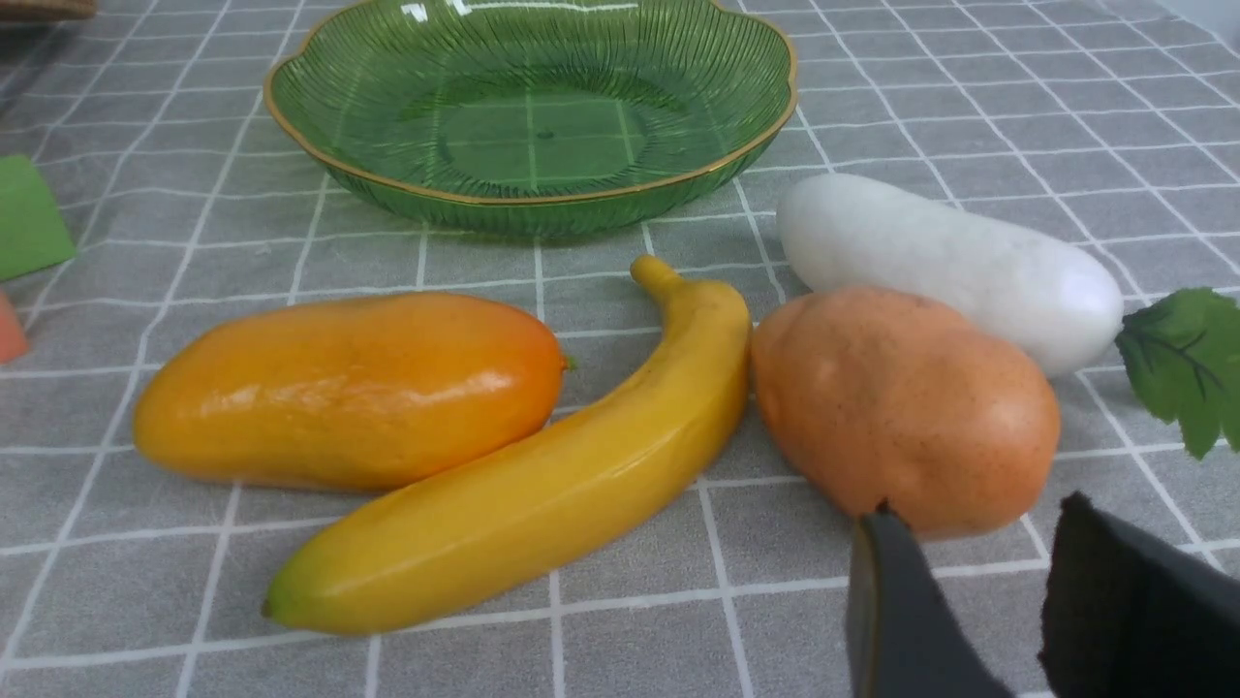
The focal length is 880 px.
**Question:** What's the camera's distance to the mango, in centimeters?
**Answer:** It's 23.9 cm away.

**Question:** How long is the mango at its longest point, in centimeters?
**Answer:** Probably 11.9 cm.

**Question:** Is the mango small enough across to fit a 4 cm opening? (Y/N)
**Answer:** N.

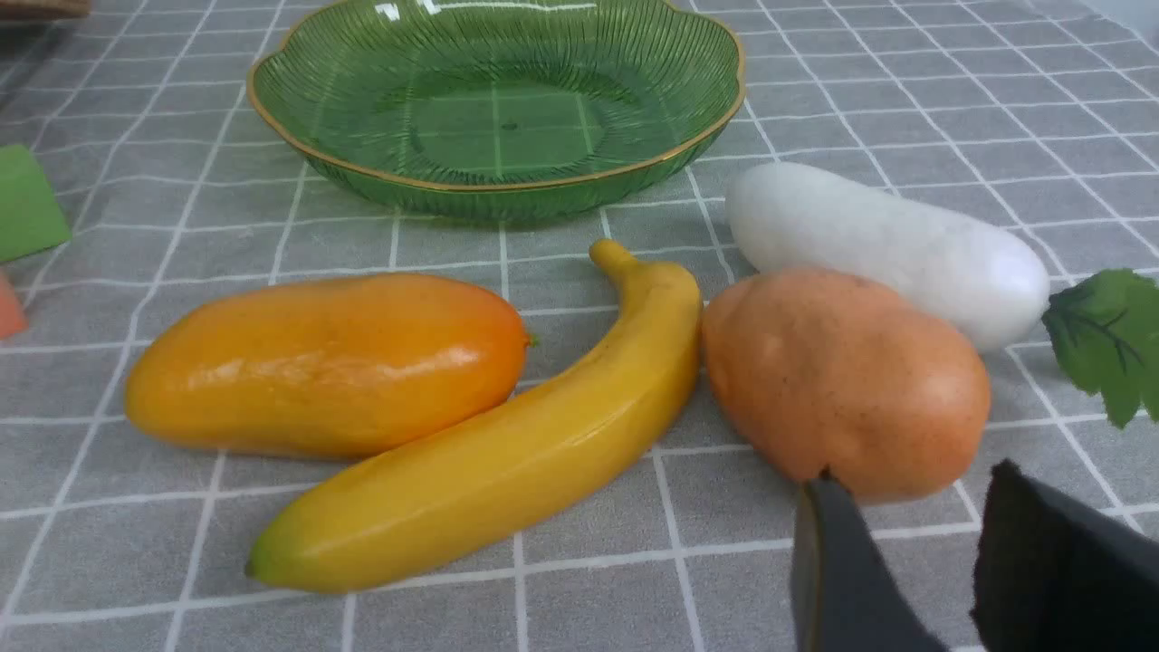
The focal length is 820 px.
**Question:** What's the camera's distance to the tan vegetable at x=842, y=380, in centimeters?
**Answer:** It's 22.4 cm away.

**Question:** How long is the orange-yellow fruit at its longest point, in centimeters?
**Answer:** Probably 11.9 cm.

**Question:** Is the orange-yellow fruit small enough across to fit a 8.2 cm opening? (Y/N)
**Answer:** Y.

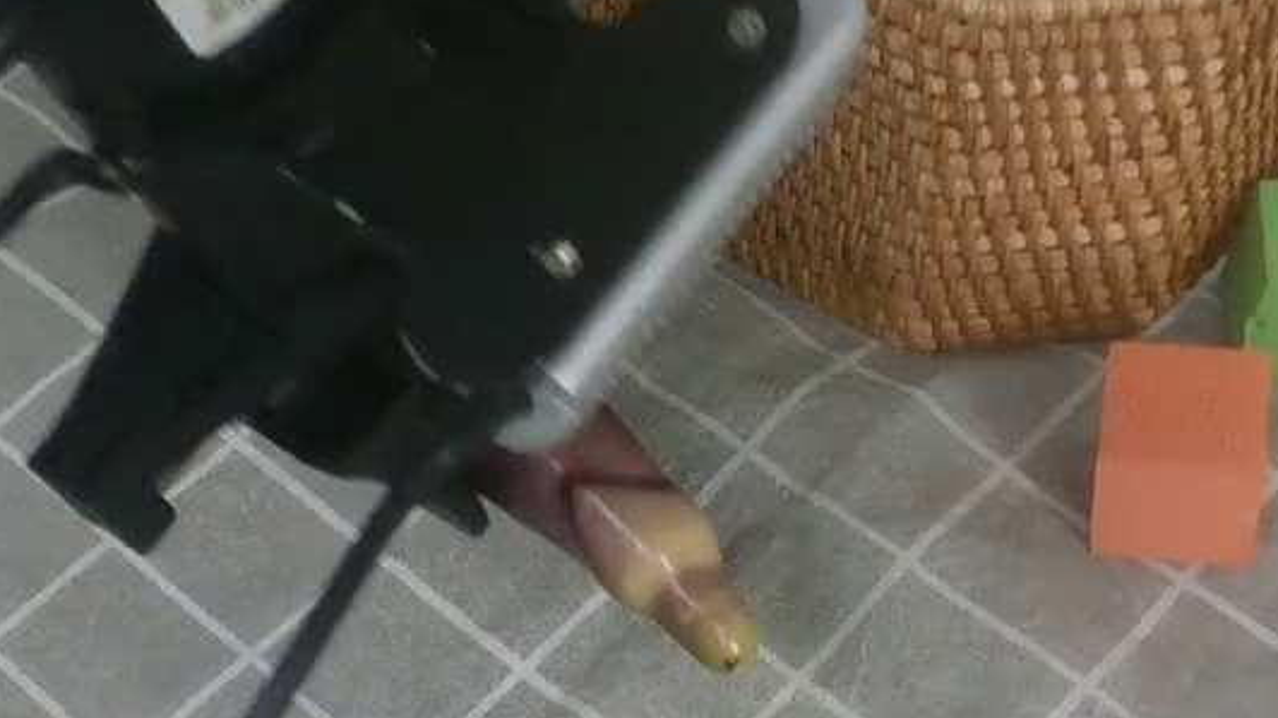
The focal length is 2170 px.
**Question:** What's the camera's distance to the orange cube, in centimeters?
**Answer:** It's 48.1 cm away.

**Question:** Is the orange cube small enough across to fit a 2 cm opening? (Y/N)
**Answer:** N.

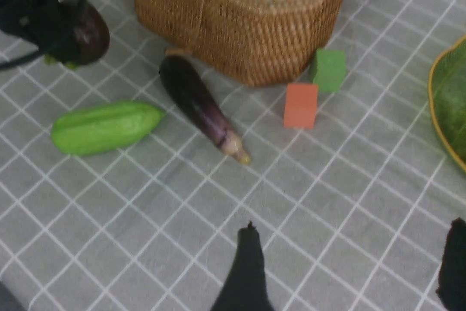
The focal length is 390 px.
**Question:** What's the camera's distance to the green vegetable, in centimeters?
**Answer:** It's 43.2 cm away.

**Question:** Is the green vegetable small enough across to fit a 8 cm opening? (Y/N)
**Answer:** Y.

